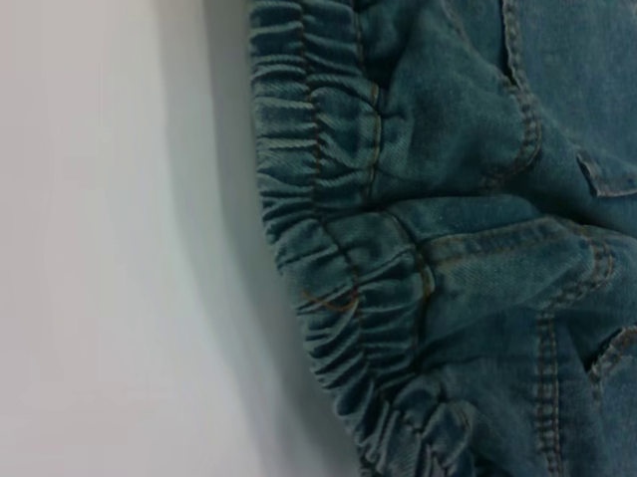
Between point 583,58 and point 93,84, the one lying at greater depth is point 583,58.
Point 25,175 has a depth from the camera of 6.0 inches.
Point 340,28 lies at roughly 7.6 inches from the camera.
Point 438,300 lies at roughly 7.7 inches from the camera.
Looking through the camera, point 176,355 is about 6.5 inches away.
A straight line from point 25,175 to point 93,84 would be 1.2 inches long.
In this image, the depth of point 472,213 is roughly 8.5 inches.
